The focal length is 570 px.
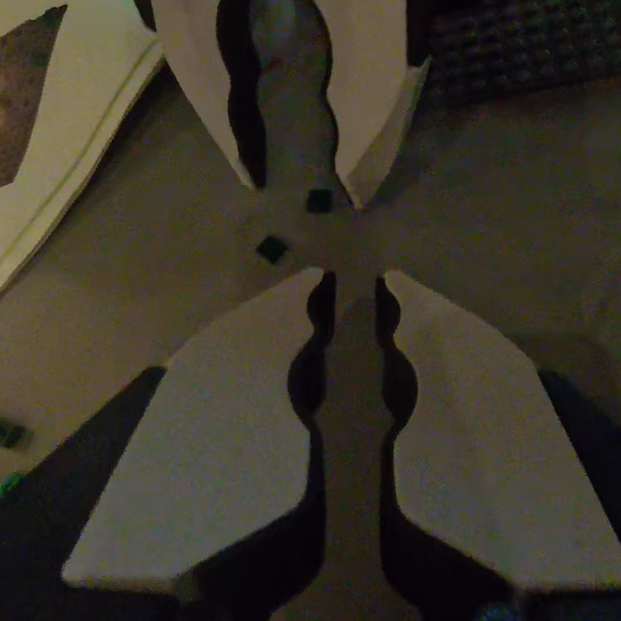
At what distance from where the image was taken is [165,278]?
0.209 metres

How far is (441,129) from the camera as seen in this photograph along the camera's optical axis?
0.202m

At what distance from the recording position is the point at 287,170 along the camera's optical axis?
21.4cm

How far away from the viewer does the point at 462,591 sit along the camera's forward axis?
2.58 inches

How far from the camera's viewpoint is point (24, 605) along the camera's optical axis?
6.3cm

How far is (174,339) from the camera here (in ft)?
0.649

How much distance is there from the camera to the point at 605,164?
178 mm

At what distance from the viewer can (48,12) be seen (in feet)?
0.853

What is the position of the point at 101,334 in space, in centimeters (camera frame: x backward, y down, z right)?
(-20.7, 0.9, -7.2)

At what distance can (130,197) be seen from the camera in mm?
230

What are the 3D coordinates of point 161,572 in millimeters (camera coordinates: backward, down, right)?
(-65, 29, -16)

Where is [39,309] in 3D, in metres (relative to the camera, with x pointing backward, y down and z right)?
(-0.220, 0.000, -0.099)
